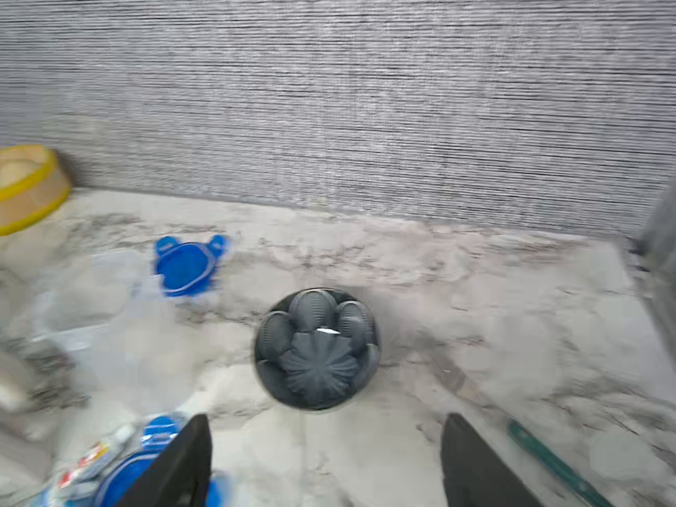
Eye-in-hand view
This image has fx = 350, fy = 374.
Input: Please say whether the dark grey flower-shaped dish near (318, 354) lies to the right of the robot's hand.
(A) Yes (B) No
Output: (B) No
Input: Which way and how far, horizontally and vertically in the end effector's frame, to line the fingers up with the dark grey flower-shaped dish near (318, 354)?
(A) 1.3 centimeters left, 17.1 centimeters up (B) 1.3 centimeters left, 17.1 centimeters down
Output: (B) 1.3 centimeters left, 17.1 centimeters down
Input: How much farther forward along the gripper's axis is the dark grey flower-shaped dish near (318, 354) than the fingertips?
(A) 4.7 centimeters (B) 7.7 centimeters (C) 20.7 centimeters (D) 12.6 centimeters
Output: (C) 20.7 centimeters
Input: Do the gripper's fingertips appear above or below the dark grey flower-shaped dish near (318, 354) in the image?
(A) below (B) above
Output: (A) below
